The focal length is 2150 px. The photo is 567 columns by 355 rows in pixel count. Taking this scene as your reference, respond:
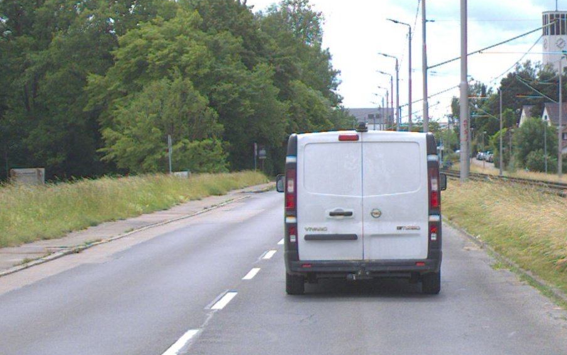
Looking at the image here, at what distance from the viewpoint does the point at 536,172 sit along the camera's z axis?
136 ft

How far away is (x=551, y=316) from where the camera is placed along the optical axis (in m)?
21.3

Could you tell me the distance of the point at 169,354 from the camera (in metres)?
17.4

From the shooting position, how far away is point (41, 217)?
46163mm

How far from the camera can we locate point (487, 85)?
56.0 metres

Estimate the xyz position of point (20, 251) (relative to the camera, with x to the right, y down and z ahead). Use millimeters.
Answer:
(-4530, 1254, 37268)

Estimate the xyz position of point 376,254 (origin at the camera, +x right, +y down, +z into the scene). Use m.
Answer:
(1.05, 0.85, 24.11)

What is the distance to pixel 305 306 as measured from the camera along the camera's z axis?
23.1 meters

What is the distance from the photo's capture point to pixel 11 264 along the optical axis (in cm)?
3330

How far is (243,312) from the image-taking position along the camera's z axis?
72.7 ft

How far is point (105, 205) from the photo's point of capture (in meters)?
55.5

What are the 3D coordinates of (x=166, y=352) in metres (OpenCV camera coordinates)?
(-0.94, 1.40, 17.36)
